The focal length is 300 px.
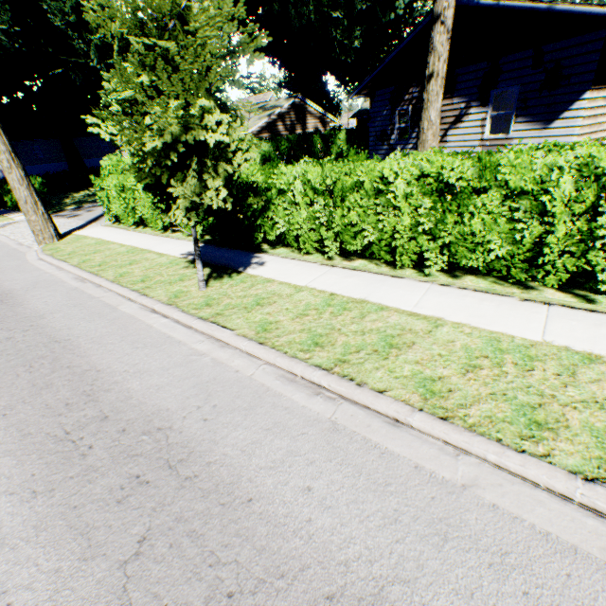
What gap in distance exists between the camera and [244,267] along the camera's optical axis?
7668 millimetres

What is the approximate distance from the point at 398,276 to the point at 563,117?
8897mm

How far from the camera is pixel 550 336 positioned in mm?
4102

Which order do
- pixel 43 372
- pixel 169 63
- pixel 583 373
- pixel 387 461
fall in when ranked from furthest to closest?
pixel 43 372 > pixel 169 63 > pixel 583 373 > pixel 387 461

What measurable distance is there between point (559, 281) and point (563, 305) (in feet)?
3.71

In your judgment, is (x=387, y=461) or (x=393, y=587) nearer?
(x=393, y=587)

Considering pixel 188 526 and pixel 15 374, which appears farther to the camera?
pixel 15 374

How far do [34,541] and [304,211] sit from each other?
6.95 metres

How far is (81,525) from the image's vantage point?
2.71 m

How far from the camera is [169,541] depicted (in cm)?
253

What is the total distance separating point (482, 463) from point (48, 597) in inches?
146

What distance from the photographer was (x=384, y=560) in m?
2.27

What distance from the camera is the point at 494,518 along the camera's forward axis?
243 centimetres

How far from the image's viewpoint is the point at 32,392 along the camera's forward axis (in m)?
4.41

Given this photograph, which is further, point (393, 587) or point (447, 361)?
point (447, 361)

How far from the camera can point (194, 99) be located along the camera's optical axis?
170 inches

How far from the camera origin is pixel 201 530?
2.57m

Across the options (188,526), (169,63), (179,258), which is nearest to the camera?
(188,526)

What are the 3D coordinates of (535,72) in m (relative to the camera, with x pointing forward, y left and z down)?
(9.88, -7.58, -7.52)

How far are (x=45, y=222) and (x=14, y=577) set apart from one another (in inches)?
547

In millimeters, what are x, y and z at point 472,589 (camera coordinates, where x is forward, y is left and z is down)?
(2074, -1164, 1961)

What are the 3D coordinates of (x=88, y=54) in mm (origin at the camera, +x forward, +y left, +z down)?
(35156, 24884, -28839)

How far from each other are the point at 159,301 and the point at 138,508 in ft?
14.4
